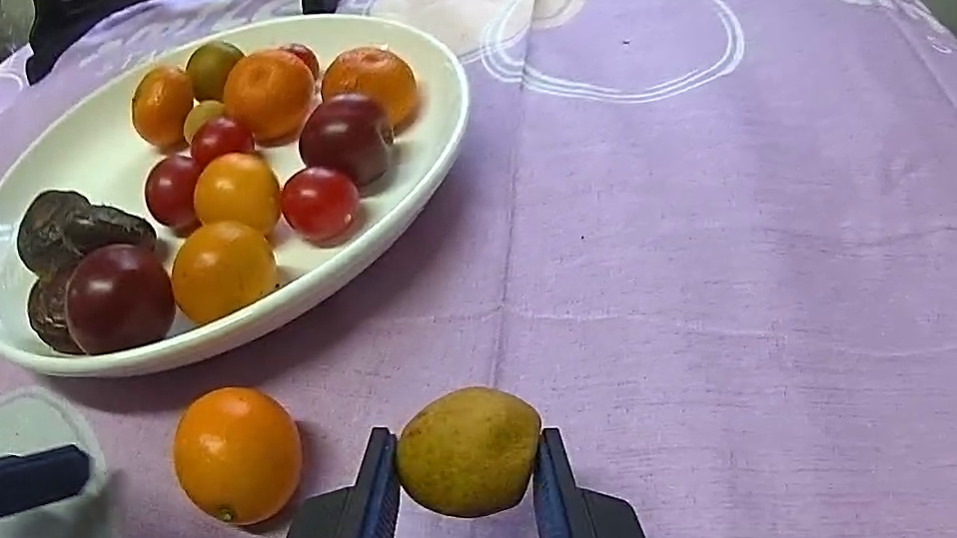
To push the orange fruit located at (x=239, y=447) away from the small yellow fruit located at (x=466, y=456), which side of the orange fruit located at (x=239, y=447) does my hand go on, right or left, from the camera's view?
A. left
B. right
B. right
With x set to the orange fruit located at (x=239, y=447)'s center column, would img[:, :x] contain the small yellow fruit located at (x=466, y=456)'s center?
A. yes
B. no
B. no
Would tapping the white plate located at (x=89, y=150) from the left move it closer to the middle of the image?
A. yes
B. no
A. yes
